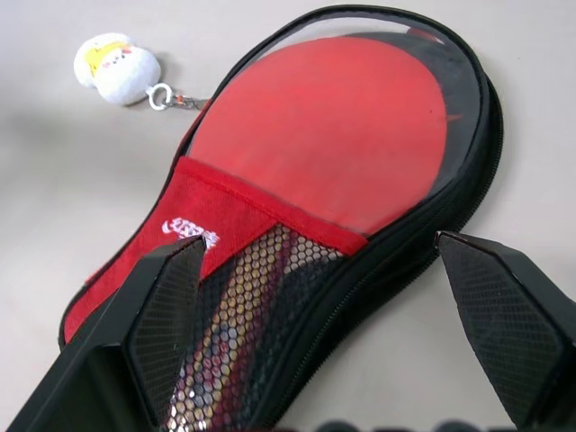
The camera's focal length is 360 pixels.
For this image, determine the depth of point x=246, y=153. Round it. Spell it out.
Eight inches

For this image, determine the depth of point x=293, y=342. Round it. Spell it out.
Six inches

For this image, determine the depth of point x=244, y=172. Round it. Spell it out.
Eight inches

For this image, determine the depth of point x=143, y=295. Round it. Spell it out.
Three inches

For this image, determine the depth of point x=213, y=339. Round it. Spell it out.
Six inches

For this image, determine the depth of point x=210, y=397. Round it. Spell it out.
Six inches

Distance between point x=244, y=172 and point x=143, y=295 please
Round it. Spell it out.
Five inches

